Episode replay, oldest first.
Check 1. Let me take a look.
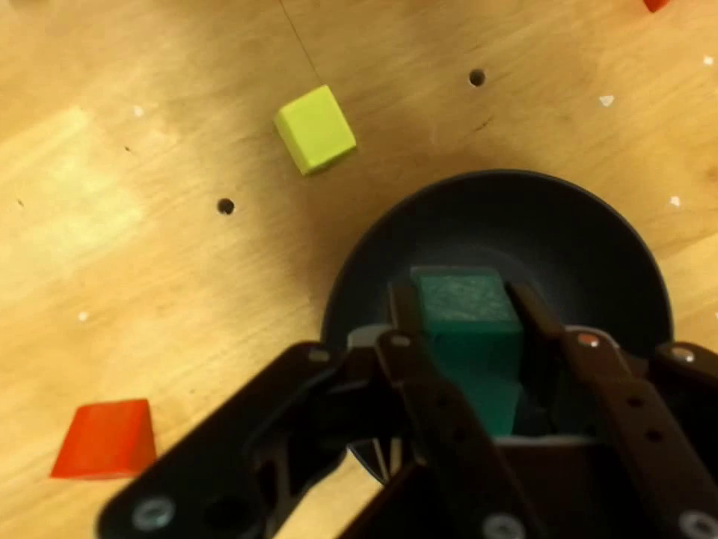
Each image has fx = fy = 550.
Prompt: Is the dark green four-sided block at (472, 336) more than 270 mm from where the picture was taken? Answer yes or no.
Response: no

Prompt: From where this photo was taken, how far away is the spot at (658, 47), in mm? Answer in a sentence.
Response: In this image, the depth of the spot at (658, 47) is roughly 309 mm.

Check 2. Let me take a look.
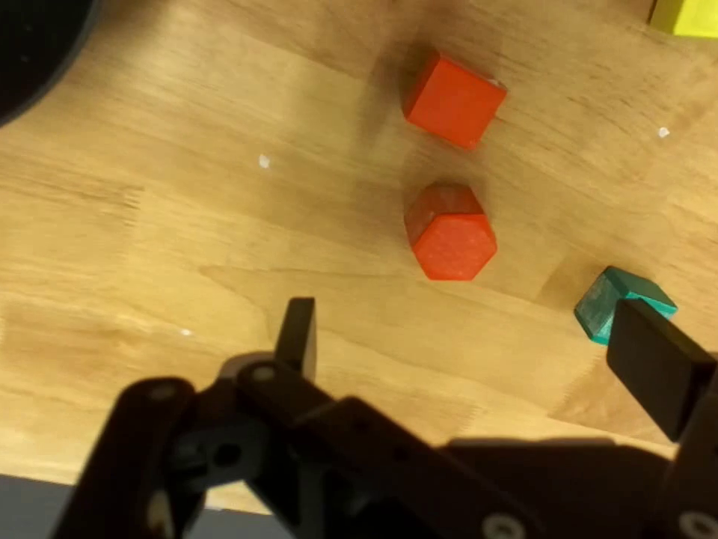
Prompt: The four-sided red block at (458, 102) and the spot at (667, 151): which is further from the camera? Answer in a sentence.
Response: Out of the four-sided red block at (458, 102) and the spot at (667, 151), the one further from the camera is the spot at (667, 151).

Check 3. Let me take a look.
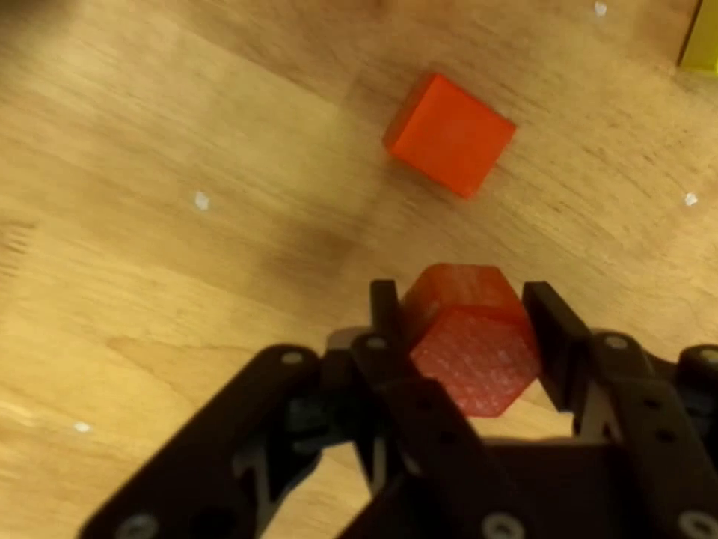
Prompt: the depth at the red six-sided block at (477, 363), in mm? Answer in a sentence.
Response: Seen from the camera, the red six-sided block at (477, 363) lies at a depth of 144 mm.

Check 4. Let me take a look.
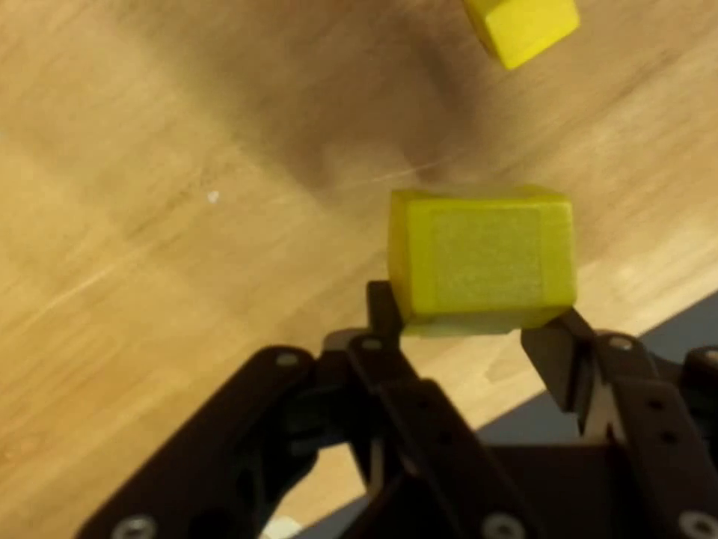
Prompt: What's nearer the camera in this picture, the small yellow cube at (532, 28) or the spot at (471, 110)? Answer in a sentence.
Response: Of the small yellow cube at (532, 28) and the spot at (471, 110), the one in front from the camera's view is the small yellow cube at (532, 28).

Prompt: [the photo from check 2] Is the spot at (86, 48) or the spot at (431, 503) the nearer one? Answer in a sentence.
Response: The nearer to the camera, of the spot at (86, 48) and the spot at (431, 503), is the spot at (431, 503).

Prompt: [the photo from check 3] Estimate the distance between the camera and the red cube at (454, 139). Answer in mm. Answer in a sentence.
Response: Measured from the camera, the red cube at (454, 139) is 170 mm away.

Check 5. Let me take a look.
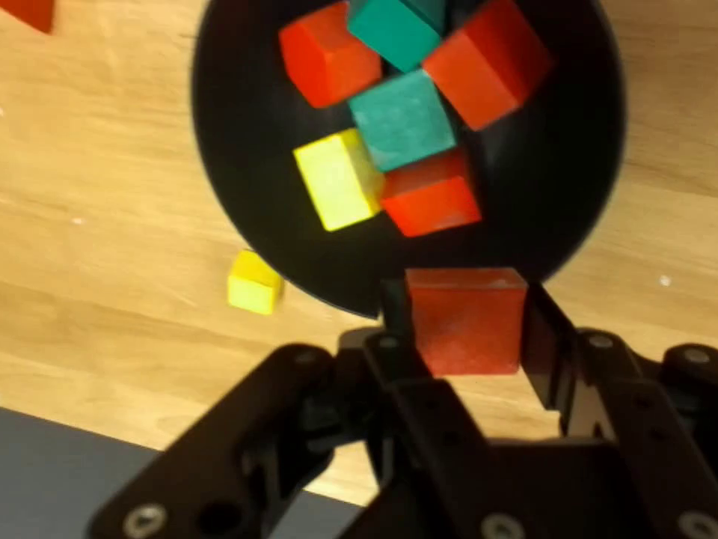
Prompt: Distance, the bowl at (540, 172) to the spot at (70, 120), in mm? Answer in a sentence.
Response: distance from the bowl at (540, 172) to the spot at (70, 120) is roughly 268 mm

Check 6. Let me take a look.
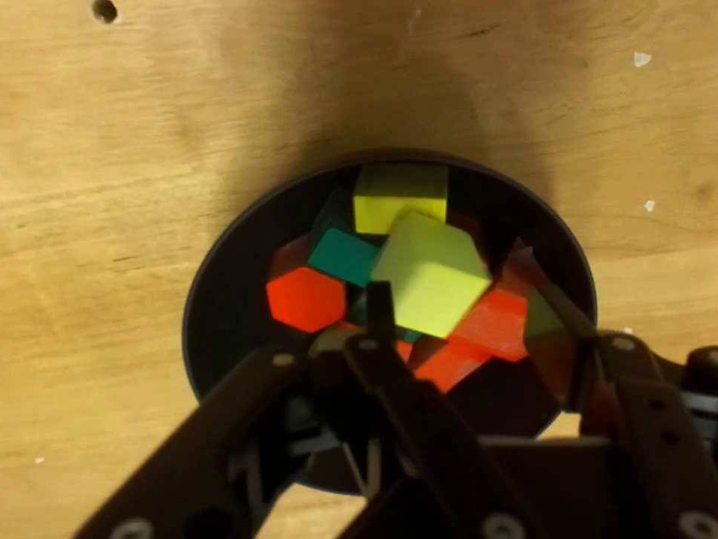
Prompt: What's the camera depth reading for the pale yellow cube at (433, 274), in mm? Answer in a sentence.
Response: From where the picture was taken, the pale yellow cube at (433, 274) is about 189 mm away.

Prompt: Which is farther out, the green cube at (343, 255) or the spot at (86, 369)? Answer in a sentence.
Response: In terms of distance to the camera, between the green cube at (343, 255) and the spot at (86, 369) the larger belongs to the spot at (86, 369).

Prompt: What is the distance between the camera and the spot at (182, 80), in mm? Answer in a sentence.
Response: Looking through the camera, the spot at (182, 80) is about 235 mm away.

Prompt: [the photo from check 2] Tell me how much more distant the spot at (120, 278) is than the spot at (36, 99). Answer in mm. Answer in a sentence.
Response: Relative to the spot at (36, 99), the spot at (120, 278) is further back by 112 mm.

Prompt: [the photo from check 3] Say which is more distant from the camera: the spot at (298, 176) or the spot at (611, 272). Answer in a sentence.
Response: Of the spot at (298, 176) and the spot at (611, 272), the more distant from the viewpoint is the spot at (611, 272).

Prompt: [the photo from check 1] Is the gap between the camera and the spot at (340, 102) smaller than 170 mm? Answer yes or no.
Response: no

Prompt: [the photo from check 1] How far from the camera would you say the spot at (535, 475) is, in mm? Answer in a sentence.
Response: From the look of it, the spot at (535, 475) is 87 mm from the camera.

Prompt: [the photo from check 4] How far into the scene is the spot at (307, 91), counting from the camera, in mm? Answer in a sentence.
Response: The camera is separated from the spot at (307, 91) by 199 mm.

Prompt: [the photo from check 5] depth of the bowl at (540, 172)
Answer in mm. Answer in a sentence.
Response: The bowl at (540, 172) lies at roughly 250 mm from the camera.

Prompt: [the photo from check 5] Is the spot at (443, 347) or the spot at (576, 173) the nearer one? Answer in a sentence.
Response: Of the spot at (443, 347) and the spot at (576, 173), the shallower in depth is the spot at (443, 347).

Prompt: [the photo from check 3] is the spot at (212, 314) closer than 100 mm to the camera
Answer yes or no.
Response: no

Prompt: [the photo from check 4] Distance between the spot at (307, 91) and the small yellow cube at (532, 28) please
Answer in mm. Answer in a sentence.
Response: The distance of the spot at (307, 91) from the small yellow cube at (532, 28) is about 79 mm.

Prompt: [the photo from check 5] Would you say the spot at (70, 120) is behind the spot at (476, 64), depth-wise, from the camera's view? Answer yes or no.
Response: yes

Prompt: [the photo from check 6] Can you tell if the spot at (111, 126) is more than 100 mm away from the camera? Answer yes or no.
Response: yes

